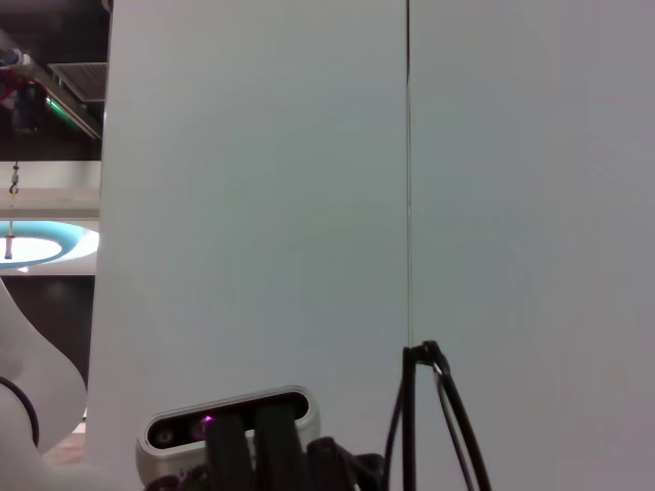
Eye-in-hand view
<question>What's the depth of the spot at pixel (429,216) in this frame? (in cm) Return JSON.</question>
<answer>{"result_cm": 77.3}</answer>
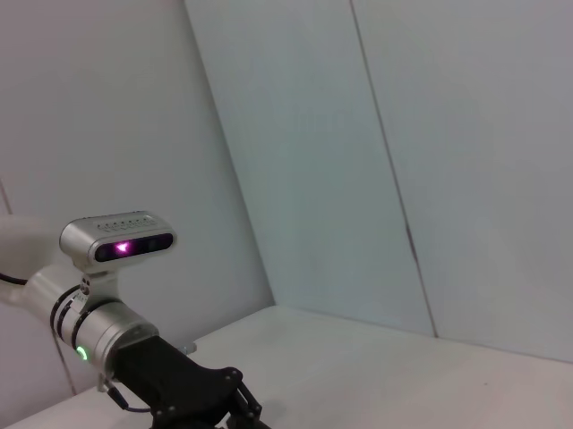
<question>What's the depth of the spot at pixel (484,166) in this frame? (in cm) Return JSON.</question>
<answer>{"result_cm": 61.8}</answer>
